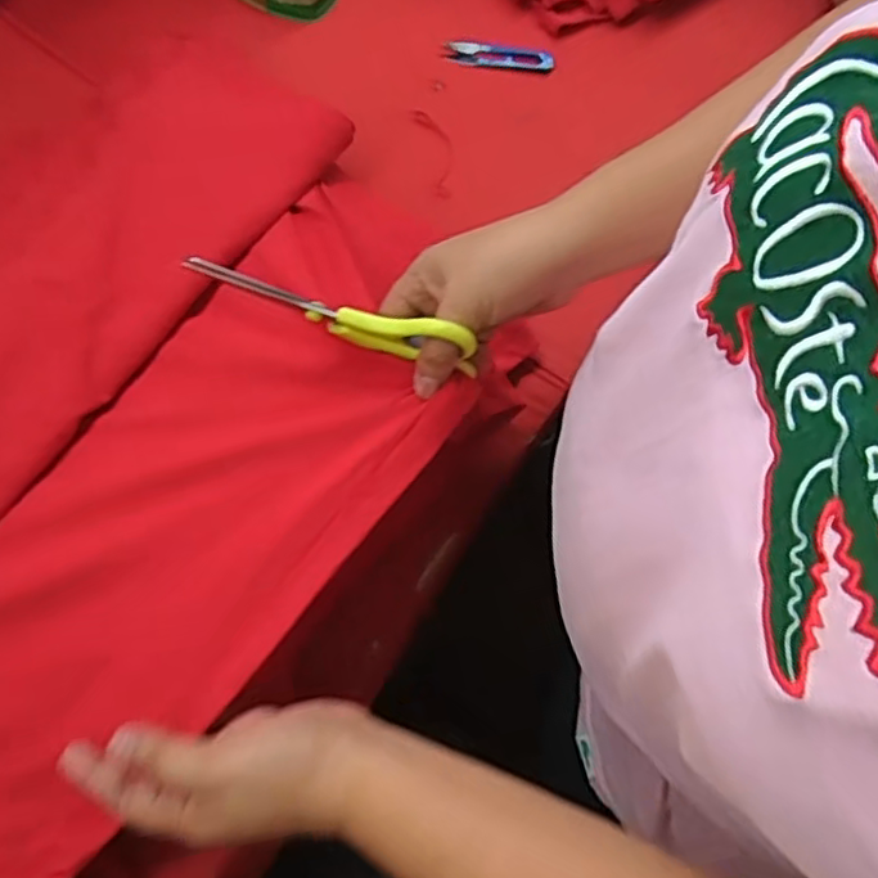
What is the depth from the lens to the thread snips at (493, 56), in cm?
74.2
